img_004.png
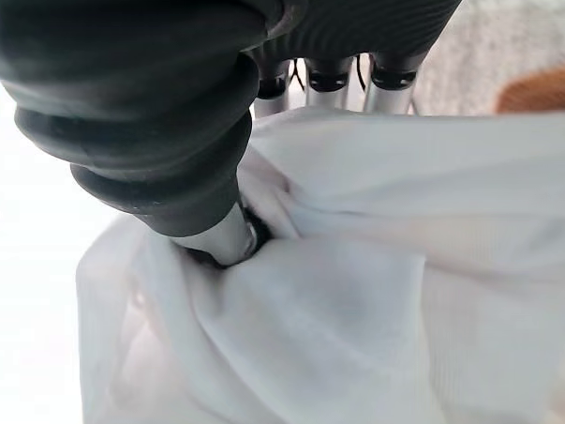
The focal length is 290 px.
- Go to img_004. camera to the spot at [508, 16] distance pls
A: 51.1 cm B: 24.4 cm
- A
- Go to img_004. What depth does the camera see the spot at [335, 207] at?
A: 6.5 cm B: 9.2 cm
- B
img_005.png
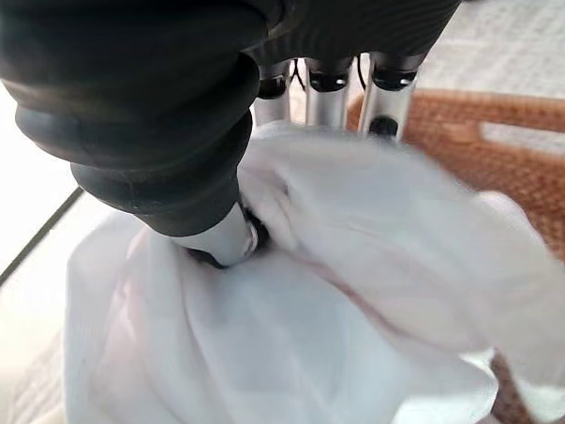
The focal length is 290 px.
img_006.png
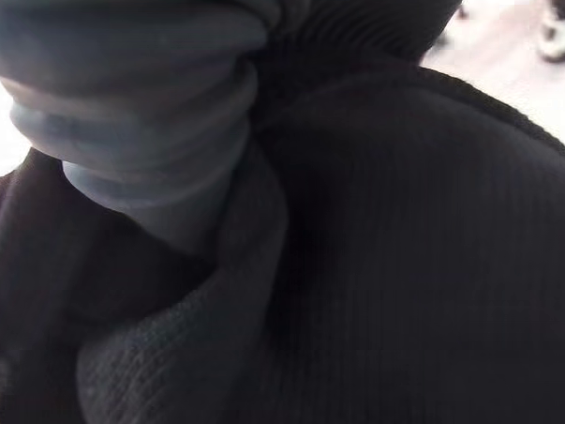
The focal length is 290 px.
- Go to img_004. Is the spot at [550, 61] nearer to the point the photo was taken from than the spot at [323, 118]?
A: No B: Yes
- A
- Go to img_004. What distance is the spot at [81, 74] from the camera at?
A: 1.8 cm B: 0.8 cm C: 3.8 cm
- C
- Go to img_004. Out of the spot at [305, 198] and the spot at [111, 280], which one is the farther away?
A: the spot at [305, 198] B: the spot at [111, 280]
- B
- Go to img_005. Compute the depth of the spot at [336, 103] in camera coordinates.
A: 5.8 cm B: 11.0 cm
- B
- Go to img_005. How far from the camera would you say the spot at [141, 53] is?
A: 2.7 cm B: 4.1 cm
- B
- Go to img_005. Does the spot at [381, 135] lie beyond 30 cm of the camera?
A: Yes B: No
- B
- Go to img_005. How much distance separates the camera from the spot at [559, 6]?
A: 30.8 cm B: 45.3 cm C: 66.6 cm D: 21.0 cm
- B
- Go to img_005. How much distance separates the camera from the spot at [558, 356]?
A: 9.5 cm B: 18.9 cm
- A
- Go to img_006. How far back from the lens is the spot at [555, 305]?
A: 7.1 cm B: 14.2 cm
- A
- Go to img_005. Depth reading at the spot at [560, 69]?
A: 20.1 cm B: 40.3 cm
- B
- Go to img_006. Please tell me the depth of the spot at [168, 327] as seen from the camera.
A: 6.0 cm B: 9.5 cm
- A
